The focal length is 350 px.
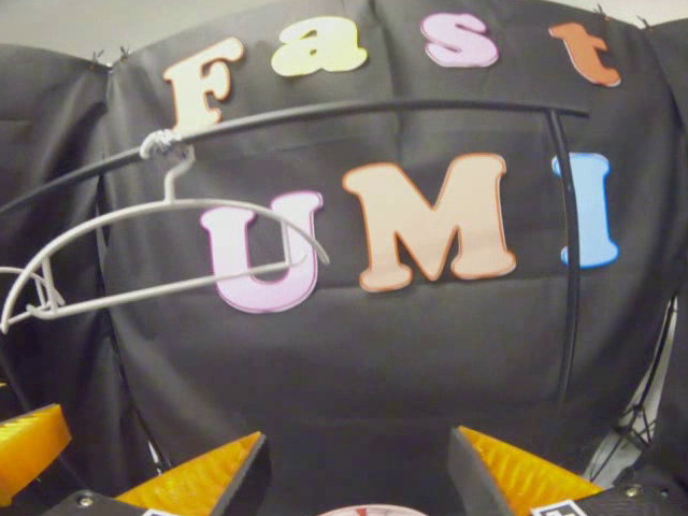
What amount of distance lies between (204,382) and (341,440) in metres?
0.389

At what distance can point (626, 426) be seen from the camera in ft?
2.621

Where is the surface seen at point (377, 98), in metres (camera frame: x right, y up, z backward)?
(0.075, 0.430, -0.728)

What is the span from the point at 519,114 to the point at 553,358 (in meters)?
0.673

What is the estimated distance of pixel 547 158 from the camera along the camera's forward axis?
2.205ft

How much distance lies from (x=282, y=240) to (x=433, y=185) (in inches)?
14.51

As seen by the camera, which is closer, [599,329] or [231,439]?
[599,329]

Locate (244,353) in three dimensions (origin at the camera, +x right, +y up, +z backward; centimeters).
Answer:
(-23.9, -25.1, -76.5)

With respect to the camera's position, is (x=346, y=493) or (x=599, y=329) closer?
(x=599, y=329)

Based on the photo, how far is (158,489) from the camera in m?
0.077

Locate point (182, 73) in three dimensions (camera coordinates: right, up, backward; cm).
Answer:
(-47.4, 63.6, -79.5)

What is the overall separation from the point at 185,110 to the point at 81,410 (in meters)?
0.967

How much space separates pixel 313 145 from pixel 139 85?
0.686m

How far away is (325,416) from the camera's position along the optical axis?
0.751 m

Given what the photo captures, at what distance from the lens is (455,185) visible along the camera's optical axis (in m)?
0.708

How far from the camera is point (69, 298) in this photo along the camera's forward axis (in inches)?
26.02

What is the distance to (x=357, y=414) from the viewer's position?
29.34 inches

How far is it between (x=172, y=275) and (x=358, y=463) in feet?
2.437

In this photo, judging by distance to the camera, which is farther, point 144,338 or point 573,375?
point 144,338

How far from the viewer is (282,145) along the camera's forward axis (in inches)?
30.72

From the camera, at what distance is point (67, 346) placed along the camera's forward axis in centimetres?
62.9
